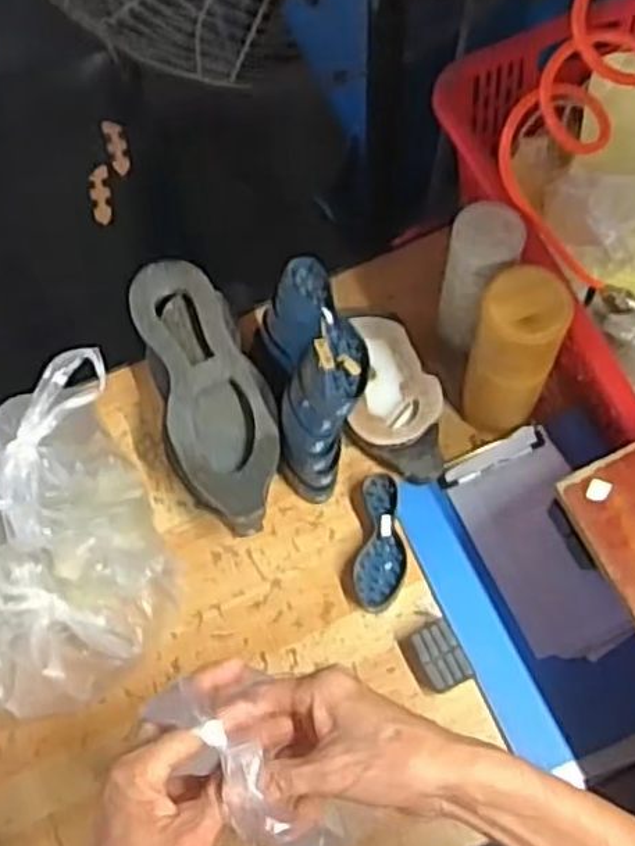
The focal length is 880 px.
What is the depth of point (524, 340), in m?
0.809
